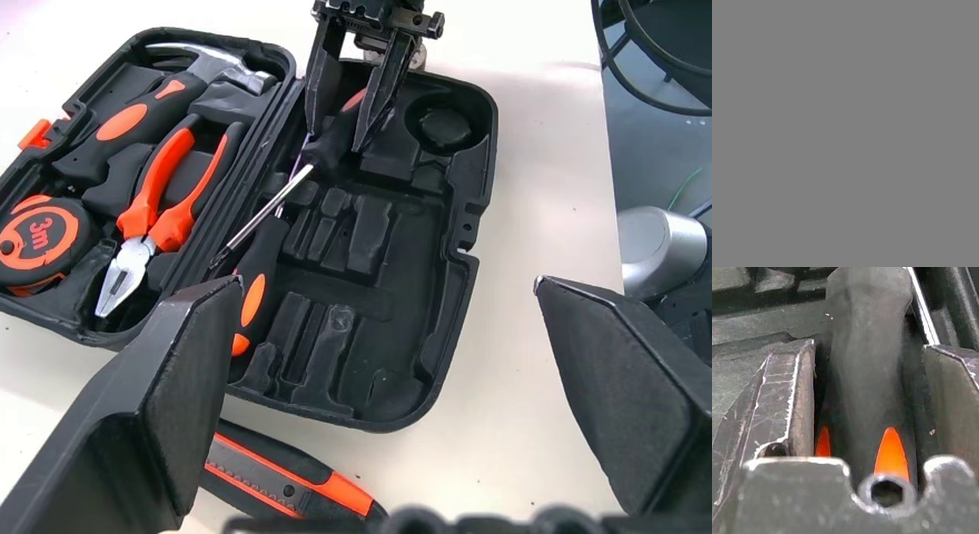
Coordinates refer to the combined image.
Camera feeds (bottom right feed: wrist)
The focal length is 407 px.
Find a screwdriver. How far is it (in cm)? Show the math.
Pixel: (866, 330)
Opposite edges: (827, 294), (911, 292)
Size in the image = √((911 − 827)² + (294 − 292)²) = 84 px
Real size ≈ 2.0 cm
Distance = focal length × real size ÷ size in the image = 407 × 2.0 ÷ 84 = 9.7 cm
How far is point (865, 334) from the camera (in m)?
0.091
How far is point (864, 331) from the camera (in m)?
0.091
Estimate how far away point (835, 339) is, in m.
0.095
